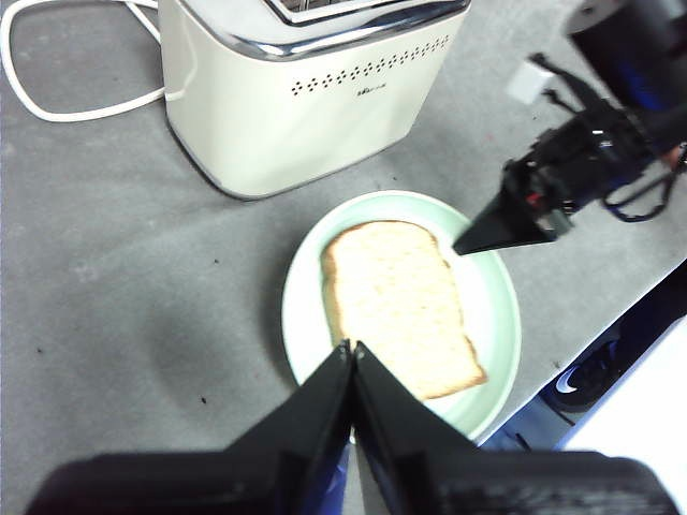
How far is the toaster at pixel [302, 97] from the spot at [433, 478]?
35.0 centimeters
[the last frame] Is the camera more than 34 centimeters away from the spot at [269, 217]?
yep
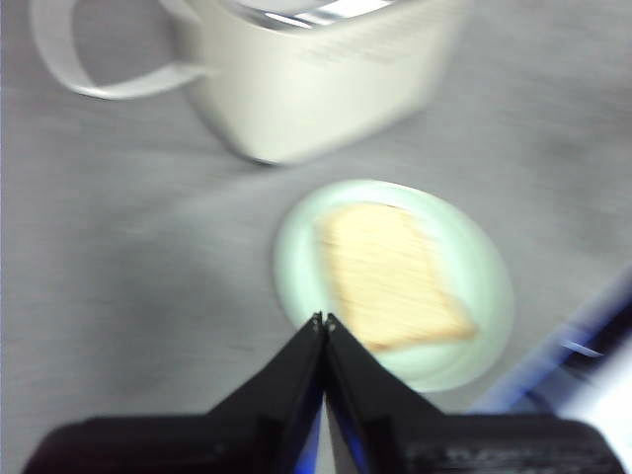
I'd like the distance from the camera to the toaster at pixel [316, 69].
36.0 centimeters
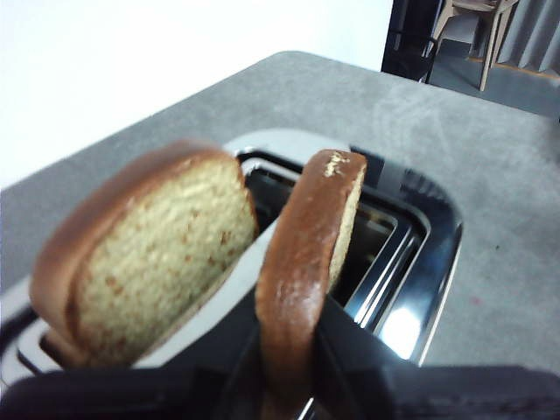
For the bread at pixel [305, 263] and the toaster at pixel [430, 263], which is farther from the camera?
the toaster
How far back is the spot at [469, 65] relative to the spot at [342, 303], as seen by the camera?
295.0 centimeters
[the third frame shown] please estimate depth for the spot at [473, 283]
41.3 centimeters
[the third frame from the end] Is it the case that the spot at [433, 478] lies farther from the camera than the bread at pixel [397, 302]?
nope
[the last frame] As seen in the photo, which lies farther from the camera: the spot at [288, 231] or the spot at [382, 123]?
the spot at [382, 123]
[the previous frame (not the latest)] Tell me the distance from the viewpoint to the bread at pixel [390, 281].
41.9 centimeters
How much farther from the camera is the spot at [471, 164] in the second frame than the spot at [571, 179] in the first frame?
18.5 centimeters
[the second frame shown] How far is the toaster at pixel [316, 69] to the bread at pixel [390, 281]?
19.8 centimeters
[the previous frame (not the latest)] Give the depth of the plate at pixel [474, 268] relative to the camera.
44.2 centimeters
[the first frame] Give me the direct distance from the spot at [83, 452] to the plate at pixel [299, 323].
17.2 centimeters
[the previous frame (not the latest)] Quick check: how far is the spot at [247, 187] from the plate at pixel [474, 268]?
24.2 centimeters
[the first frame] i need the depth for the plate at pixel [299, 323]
38.7 centimeters
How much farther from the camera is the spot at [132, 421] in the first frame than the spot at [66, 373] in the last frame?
29.7 centimeters
